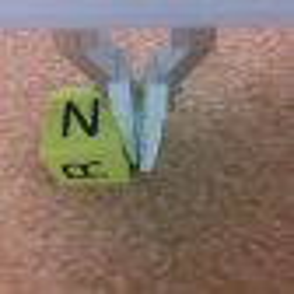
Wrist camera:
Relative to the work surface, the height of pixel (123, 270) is 0.0 cm.
